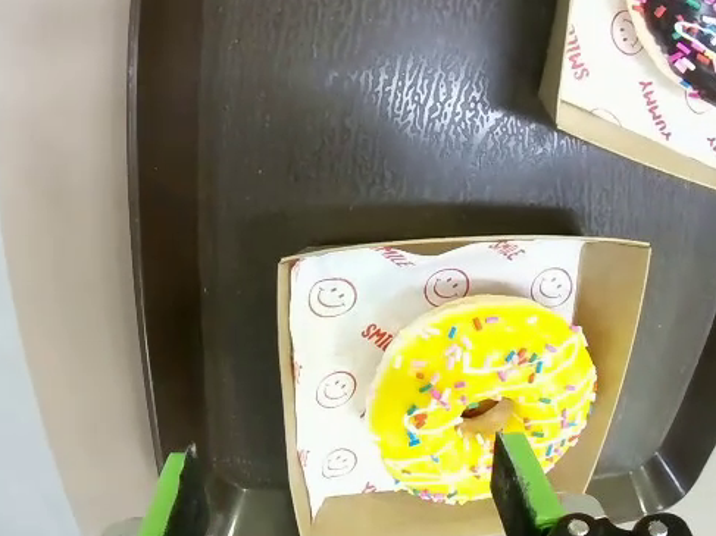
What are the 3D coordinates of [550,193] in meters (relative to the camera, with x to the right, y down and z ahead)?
(0.077, -0.030, 0.202)

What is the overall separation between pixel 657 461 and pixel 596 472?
0.042 metres

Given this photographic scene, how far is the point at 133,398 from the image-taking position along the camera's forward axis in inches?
8.80

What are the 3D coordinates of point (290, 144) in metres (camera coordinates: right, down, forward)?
(-0.024, -0.045, 0.187)

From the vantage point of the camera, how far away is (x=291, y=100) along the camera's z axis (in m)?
0.182

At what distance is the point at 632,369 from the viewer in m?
0.239

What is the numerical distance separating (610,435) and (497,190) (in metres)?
0.154

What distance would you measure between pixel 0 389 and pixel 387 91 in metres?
1.366

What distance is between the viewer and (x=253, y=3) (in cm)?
16.7

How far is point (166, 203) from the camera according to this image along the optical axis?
0.589 ft

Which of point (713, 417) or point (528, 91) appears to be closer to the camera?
point (528, 91)

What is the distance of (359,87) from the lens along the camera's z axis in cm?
18.2

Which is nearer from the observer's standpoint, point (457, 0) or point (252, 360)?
point (457, 0)

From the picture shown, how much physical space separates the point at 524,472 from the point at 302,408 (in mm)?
111

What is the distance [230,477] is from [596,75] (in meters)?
0.240

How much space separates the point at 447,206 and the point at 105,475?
21.4cm

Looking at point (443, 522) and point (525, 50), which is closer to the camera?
point (525, 50)

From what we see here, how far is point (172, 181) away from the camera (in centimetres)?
18.0

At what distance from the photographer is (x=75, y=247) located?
0.643 ft

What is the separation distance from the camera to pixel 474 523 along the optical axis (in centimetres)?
22.5

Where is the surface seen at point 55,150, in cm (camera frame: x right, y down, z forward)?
(-11.8, -4.7, 18.1)

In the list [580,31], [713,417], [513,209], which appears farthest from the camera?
[713,417]

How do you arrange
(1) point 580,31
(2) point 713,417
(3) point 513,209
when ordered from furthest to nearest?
1. (2) point 713,417
2. (3) point 513,209
3. (1) point 580,31
